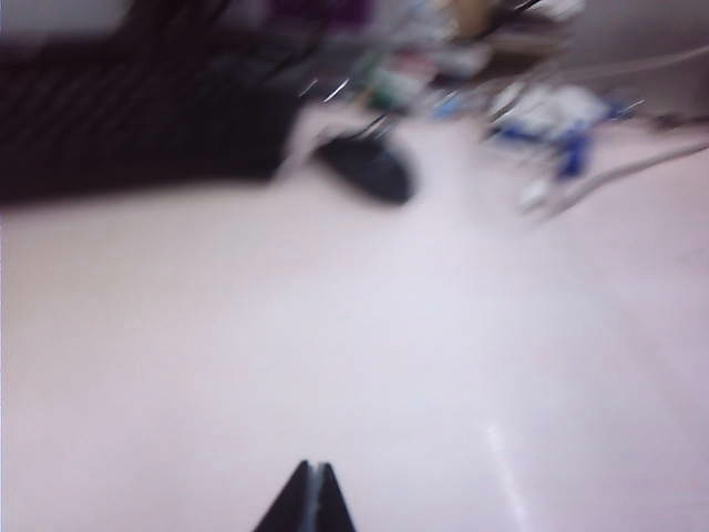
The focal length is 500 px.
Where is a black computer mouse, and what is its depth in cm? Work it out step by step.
Location: (362, 160)
Edge pixels: (354, 185), (387, 145)
Size in the image = √((387 - 354)² + (185 - 145)²) = 52 px
Actual size ≈ 4.4 cm
Distance = focal length × actual size / size in the image = 500 × 4.4 / 52 = 42.3 cm
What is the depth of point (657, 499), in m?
0.232
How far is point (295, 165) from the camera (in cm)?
45.2
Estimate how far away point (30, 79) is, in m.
0.412
